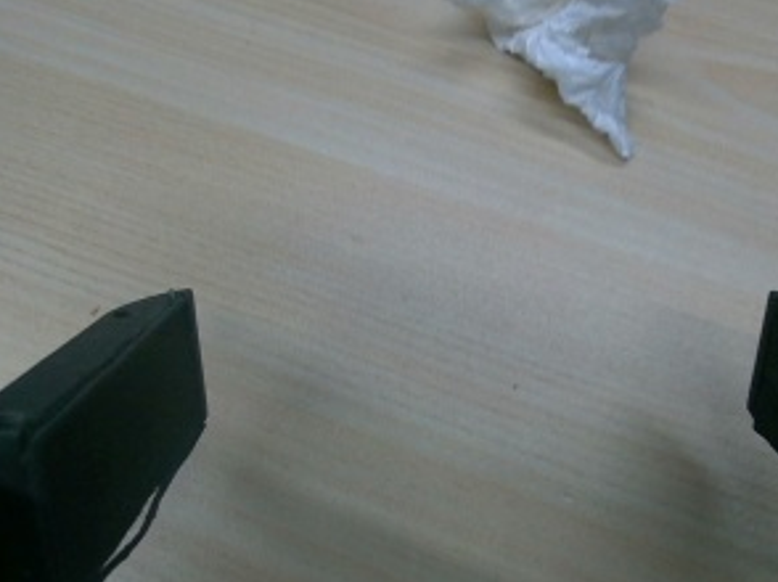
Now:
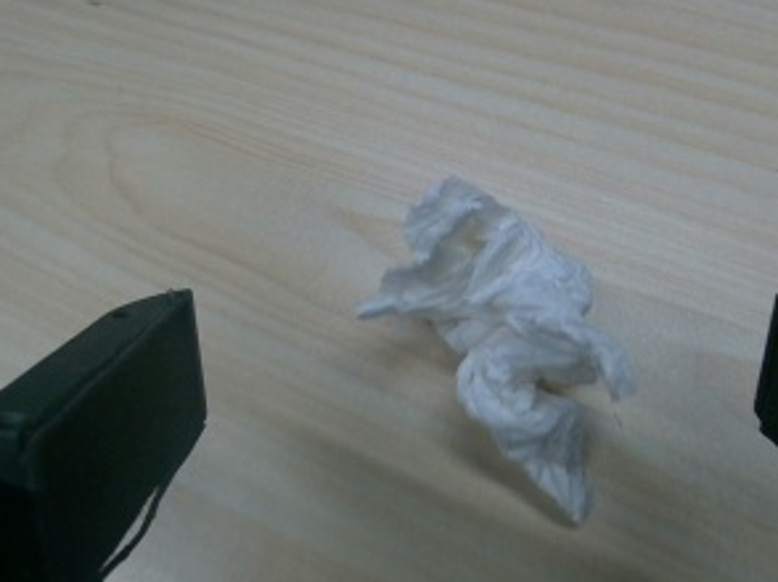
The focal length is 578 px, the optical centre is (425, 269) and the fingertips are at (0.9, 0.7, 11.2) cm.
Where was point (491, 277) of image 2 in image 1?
out of view
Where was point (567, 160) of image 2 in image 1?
out of view
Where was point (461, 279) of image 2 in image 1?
out of view
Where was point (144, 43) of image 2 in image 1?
out of view
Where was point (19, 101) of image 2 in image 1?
out of view
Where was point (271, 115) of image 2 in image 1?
out of view
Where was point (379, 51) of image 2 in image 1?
out of view
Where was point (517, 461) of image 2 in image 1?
[576, 105]
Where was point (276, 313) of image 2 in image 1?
[355, 35]
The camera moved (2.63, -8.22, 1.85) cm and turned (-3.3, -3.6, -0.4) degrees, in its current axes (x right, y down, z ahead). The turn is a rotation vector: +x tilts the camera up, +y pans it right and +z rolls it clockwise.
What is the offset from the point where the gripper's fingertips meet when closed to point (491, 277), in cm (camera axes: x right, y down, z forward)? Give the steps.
Same point in image 1: out of view, so can't triangulate
Estimated depth ≈ 11.3 cm
Right of the camera = (x − centre x) × depth / focal length = (491 − 425) × 11.3 / 578 = 1.3 cm
Down from the camera = (y − centre y) × depth / focal length = (277 − 269) × 11.3 / 578 = 0.2 cm
From the fingertips = (right, down, depth) − fingertips = (1.3, 0.2, 11.3) − (0.9, 0.7, 11.2) = (0.4, -0.5, 0.1) cm
Between the fingers? yes
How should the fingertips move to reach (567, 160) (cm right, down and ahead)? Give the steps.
Same point in image 1: out of view, so can't triangulate
Estimated depth ≈ 14.9 cm
Right of the camera = (x − centre x) × depth / focal length = (567 − 425) × 14.9 / 578 = 3.7 cm
Down from the camera = (y − centre y) × depth / focal length = (160 − 269) × 14.9 / 578 = -2.8 cm
From the fingertips = (right, down, depth) − fingertips = (3.7, -2.8, 14.9) − (0.9, 0.7, 11.2) = (2.8, -3.5, 3.7) cm
Between the fingers? no
